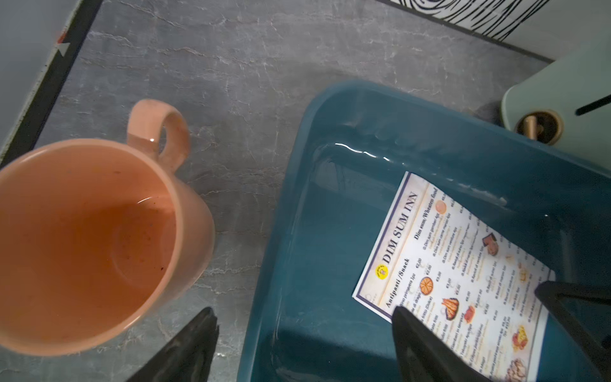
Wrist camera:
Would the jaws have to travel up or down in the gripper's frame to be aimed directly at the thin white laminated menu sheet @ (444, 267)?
Go down.

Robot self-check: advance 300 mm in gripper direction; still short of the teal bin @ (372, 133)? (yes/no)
no

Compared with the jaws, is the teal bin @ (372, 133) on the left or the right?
Looks like right.

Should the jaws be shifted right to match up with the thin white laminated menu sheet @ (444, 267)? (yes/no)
yes

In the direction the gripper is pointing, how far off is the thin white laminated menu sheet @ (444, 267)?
Around 0.100 m forward.

